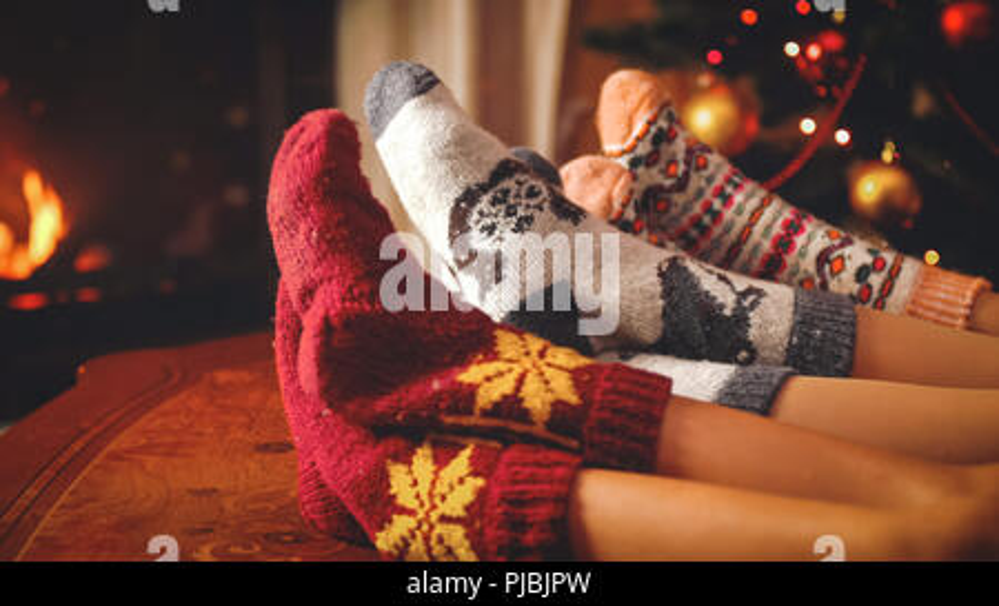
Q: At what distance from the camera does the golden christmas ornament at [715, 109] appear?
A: roughly 75.4cm
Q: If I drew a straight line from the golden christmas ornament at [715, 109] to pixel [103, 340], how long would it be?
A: roughly 60.9cm
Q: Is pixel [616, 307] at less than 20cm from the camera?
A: no
